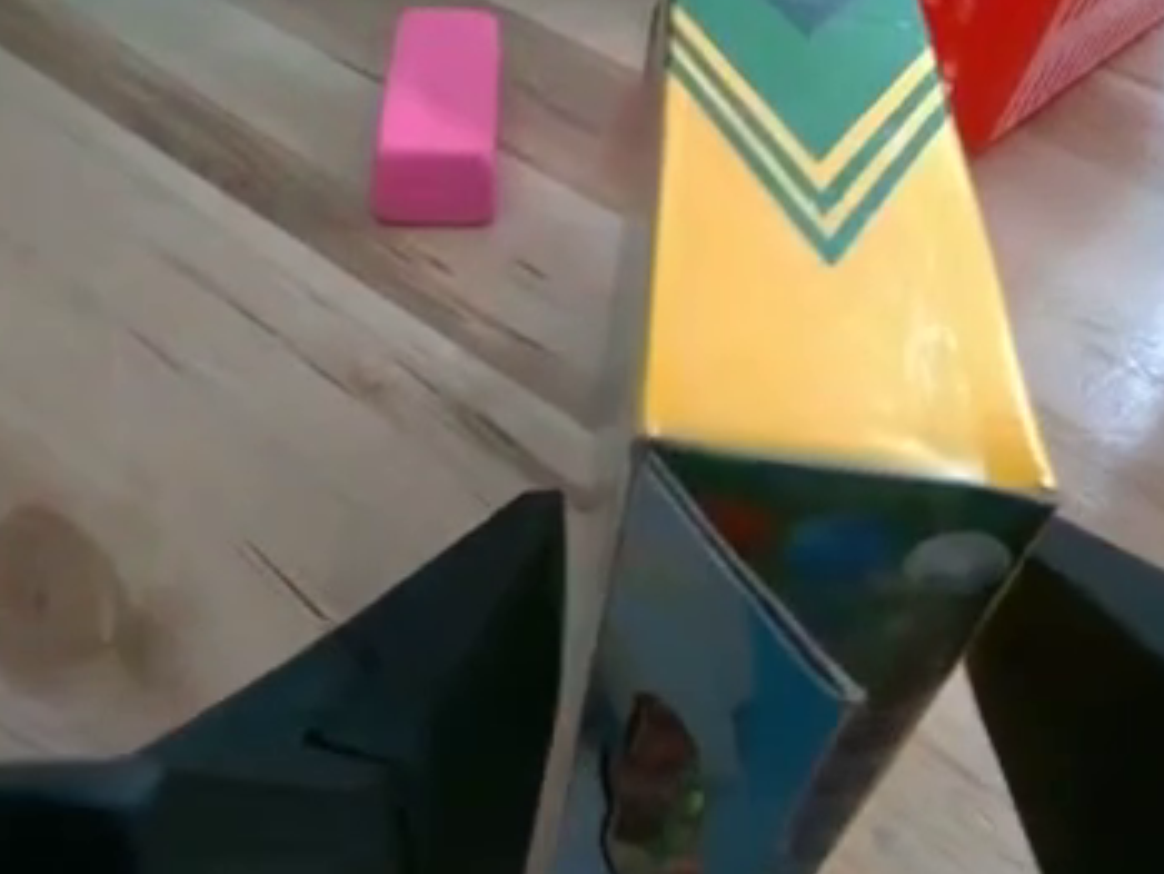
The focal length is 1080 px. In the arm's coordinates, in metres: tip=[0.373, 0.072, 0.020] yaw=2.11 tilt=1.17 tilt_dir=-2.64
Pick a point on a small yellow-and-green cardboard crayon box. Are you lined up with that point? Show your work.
Small yellow-and-green cardboard crayon box: at (825, 308)
Spot straight below the gripper: (772, 529)
Offset right in the picture ≈ -0.002 m
Offset up in the picture ≈ -0.009 m, ignoring height (the point only appears above the landing spot because of the viewpoint)
Picture right, in the arm's axes = (cos(yaw), sin(yaw)) = (cos(2.11), sin(2.11)) = (-0.513, 0.858)
Picture up, in the arm's axes = (-sin(yaw), cos(yaw)) = (-0.858, -0.513)
Move = offset right × picture right + offset up × picture up = -0.002 × (-0.513, 0.858) + (-0.009) × (-0.858, -0.513) = (0.009, 0.003) m
New position = tip + move = (0.373, 0.072) + (0.009, 0.003) = (0.382, 0.075) m
Distance to move = √(0.009² + 0.003²) = 0.009 m
Lined up (within 0.02 m)? 0.009 < 0.02, so yes
